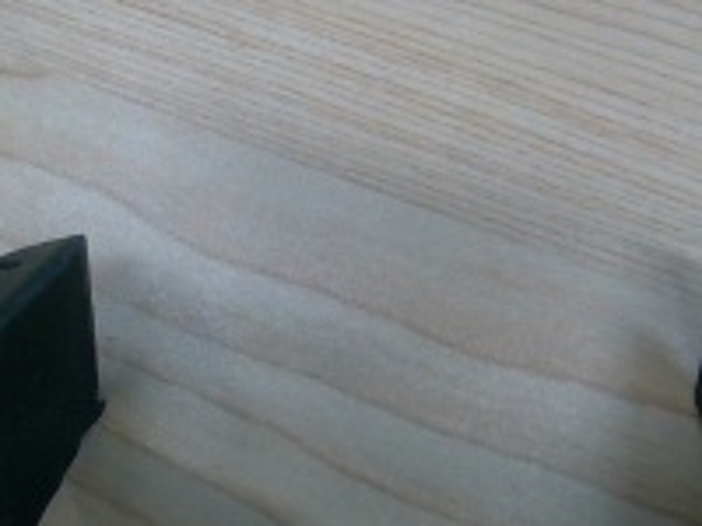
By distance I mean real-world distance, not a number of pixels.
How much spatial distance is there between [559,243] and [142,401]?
64 millimetres

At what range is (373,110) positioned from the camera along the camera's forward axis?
12.4 cm

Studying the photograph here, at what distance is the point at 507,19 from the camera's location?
13.3cm

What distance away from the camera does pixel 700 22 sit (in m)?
0.13

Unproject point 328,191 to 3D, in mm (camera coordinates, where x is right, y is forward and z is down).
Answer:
(-4, 117, -11)

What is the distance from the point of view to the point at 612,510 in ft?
0.32

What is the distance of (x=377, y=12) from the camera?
13.3 cm

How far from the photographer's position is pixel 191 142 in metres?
0.12

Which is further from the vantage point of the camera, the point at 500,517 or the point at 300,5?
the point at 300,5

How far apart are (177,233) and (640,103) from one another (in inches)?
3.04

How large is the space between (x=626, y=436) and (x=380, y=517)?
0.03 meters

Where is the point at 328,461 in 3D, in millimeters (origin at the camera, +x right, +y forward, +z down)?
(-3, 99, 26)

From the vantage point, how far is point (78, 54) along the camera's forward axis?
12.7 centimetres

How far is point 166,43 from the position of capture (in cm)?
12.9

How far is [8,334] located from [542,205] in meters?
0.08

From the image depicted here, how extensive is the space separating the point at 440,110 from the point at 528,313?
3.7 centimetres

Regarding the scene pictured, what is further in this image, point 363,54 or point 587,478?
point 363,54

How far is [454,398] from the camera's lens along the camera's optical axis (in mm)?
103

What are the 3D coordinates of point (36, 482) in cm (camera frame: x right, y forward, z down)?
(-3.2, 7.6, 2.2)

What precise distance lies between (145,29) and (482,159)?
0.203 feet

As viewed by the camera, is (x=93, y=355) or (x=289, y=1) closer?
(x=93, y=355)
